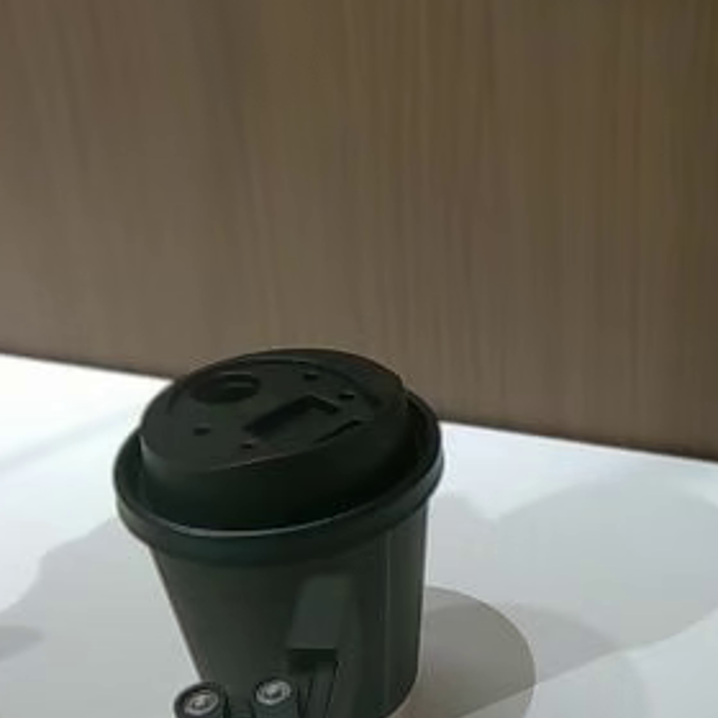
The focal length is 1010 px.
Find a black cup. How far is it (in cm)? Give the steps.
Location: (278, 478)
Edges: (124, 518), (425, 556)
Span in the image = √((425 - 124)² + (556 - 518)²) = 303 px
Physical span ≈ 7.9 cm
Distance from the camera = focal length × physical span / span in the image = 1010 × 7.9 / 303 = 26.3 cm
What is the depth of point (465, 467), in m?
0.451
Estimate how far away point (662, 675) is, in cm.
33.3
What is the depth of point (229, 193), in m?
0.468
